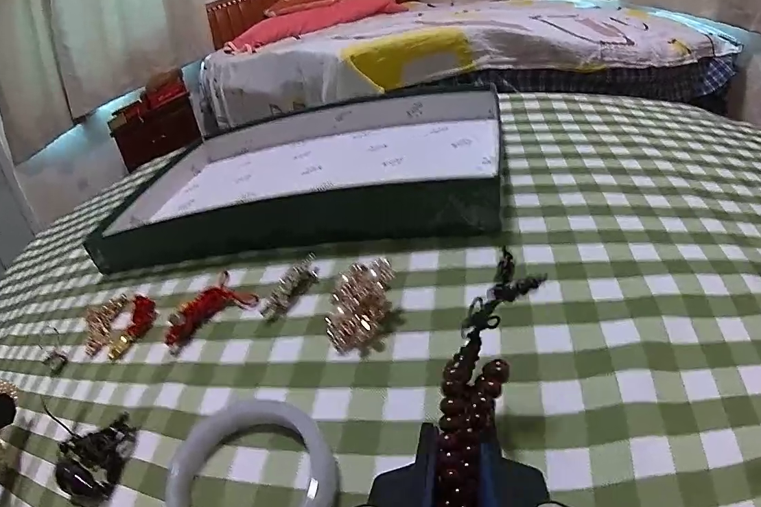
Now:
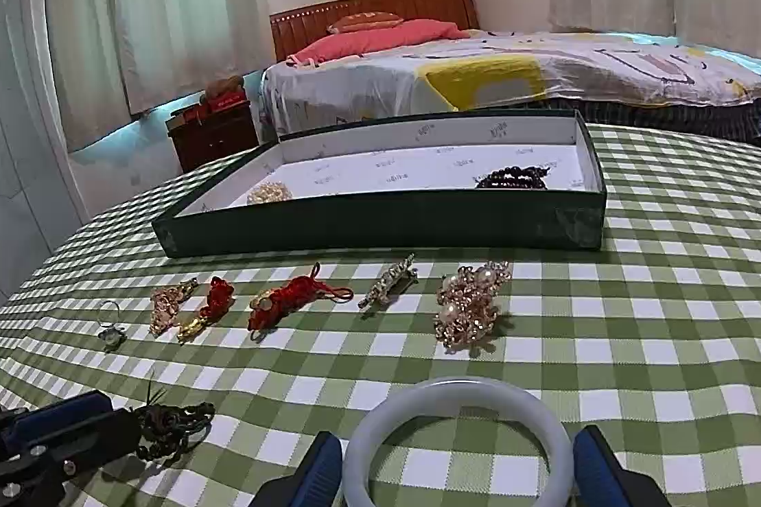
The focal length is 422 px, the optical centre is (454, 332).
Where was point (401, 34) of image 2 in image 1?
[336, 13]
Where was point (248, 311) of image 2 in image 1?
[167, 326]
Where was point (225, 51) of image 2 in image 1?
[162, 45]
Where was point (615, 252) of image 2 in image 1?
[518, 232]
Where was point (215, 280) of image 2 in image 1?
[137, 298]
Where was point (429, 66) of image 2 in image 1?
[354, 47]
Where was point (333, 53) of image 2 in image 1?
[269, 37]
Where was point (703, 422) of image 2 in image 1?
[593, 413]
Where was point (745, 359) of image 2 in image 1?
[649, 340]
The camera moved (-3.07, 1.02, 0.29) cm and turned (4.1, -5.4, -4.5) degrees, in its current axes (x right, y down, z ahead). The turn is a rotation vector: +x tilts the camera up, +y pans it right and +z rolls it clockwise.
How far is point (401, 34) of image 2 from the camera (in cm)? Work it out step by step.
Match in image 1: (336, 13)
Lens distortion: too large to triangulate
Estimated depth ≈ 181.2 cm
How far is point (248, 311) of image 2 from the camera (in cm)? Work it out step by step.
Match in image 1: (167, 326)
Lens distortion: too large to triangulate
Estimated depth ≈ 21.5 cm
